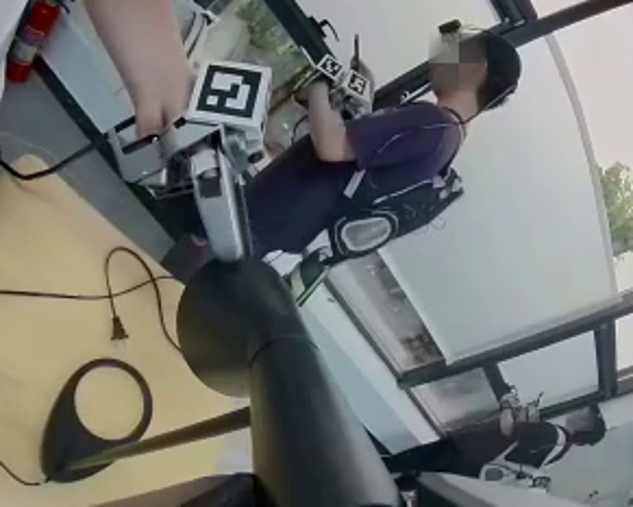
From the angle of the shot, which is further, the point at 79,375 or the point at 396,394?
the point at 396,394

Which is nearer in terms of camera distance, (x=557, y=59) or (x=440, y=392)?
(x=557, y=59)

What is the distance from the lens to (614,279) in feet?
5.054

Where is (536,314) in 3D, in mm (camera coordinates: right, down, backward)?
(1384, 339, -1791)

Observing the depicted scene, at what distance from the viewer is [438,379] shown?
6.893 ft

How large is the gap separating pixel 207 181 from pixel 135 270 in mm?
396

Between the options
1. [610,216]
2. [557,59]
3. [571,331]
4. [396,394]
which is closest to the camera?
[557,59]

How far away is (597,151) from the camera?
1.323 meters

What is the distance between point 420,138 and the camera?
81.5 cm

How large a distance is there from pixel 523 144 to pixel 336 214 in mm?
1127

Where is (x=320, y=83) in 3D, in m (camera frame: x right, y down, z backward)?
(0.008, -0.448, -0.844)

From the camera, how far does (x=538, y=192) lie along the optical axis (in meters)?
1.496

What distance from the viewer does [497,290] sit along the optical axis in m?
1.794

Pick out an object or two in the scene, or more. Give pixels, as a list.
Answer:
- dark tube (286, 399)

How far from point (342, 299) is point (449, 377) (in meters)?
0.957

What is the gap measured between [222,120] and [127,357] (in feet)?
1.402

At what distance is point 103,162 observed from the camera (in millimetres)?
1551

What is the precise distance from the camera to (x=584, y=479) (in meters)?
1.486
